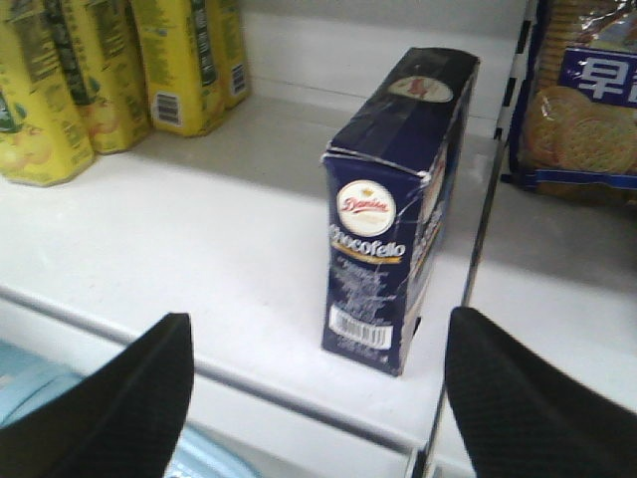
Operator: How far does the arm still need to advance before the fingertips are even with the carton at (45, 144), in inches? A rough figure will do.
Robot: 10 in
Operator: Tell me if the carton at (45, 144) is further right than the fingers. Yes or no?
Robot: no
